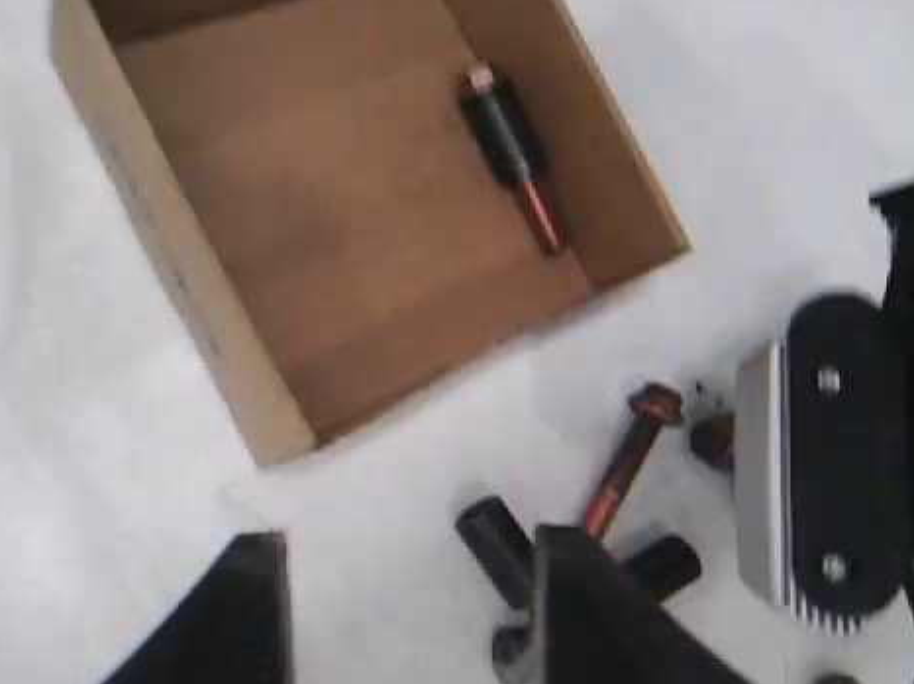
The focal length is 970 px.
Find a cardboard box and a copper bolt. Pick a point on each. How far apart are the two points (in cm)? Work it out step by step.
Cardboard box: at (261, 75), depth ~ 32.8 cm
Copper bolt: at (658, 404), depth ~ 34.0 cm
Difference in the image plane ~ 17.7 cm
Depth difference = 34.0 - 32.8 = 1.2 cm
Distance = sqrt(difference in the image plane**2 + depth difference**2) = sqrt(17.7**2 + 1.2**2) = 17.7 cm
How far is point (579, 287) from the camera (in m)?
0.355
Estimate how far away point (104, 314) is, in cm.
29.4
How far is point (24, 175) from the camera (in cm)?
29.6
